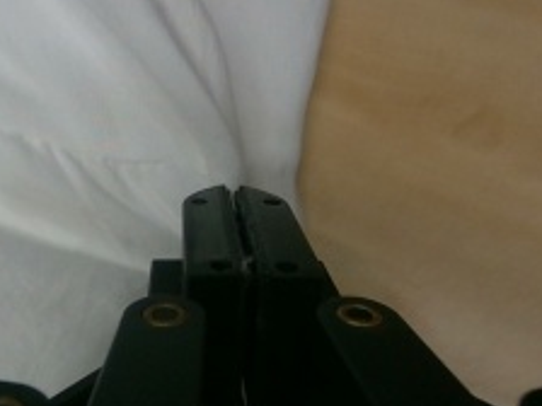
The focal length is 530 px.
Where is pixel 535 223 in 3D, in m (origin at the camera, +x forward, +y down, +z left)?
(0.144, 0.005, -0.065)

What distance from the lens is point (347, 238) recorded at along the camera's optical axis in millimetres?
136

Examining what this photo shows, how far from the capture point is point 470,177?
14.9cm

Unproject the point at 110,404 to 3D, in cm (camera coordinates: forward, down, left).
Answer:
(5.4, 2.2, 1.7)

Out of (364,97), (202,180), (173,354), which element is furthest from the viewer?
(364,97)

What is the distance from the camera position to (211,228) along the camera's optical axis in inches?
3.52

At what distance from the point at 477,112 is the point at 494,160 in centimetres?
1.6

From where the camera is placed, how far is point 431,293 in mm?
132

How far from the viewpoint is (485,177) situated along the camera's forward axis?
0.149 metres

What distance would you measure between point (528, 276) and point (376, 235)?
36mm

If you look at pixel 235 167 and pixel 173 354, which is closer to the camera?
pixel 173 354

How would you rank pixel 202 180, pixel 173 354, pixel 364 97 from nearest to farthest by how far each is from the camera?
pixel 173 354 → pixel 202 180 → pixel 364 97

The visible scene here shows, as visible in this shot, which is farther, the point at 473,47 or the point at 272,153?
the point at 473,47

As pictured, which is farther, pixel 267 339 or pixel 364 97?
pixel 364 97

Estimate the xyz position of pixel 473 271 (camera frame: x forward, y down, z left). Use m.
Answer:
(0.135, 0.017, -0.047)

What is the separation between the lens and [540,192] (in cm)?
14.9

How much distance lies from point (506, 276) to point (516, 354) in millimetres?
18

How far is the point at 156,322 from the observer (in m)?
0.070

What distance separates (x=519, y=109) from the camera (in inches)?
6.37

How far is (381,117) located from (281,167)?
41 millimetres

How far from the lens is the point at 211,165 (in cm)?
11.9

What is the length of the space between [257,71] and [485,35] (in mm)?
77

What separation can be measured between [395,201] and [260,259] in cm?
6.9
